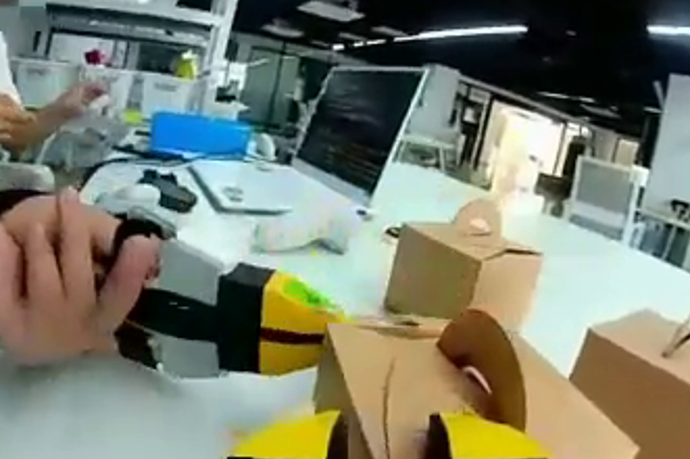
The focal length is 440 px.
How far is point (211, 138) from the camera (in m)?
1.077
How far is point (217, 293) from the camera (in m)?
0.195
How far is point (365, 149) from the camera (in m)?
0.762
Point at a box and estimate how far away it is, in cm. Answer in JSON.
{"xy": [453, 268], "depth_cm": 34.2}
